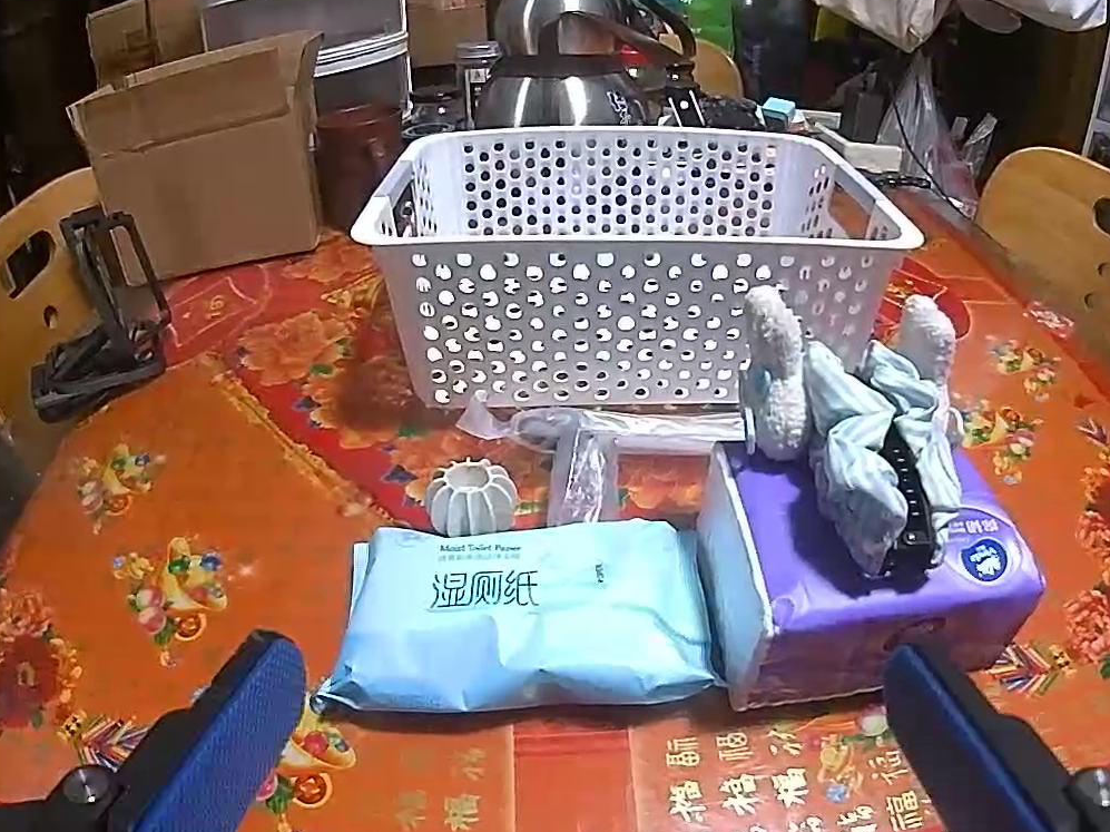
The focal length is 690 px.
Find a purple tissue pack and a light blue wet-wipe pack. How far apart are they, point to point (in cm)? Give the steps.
Purple tissue pack: at (870, 593), depth ≈ 21.7 cm
Light blue wet-wipe pack: at (519, 615), depth ≈ 25.1 cm
Gap across the image ≈ 12.3 cm
Depth gap = 25.1 − 21.7 = 3.4 cm
Total distance = √(gap across the image² + depth gap²) = √(12.3² + 3.4²) = 12.8 cm
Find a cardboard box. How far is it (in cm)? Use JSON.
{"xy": [202, 153], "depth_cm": 49.0}
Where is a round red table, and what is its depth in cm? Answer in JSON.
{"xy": [614, 804], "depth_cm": 23.4}
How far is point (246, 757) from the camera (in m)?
0.085
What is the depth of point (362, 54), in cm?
61.1
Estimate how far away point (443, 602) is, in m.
0.256
